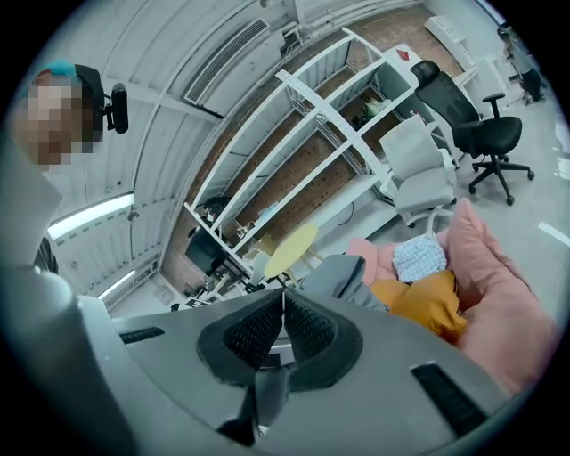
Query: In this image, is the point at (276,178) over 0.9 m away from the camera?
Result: Yes
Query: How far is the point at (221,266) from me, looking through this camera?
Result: 2.96 m
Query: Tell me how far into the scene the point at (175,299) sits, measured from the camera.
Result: 4.23 m
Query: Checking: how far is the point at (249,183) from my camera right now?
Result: 1.46 m
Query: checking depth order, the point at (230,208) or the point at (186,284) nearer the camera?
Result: The point at (230,208)
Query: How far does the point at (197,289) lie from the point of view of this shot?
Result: 3.61 m
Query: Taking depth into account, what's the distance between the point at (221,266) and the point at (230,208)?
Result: 1.95 m
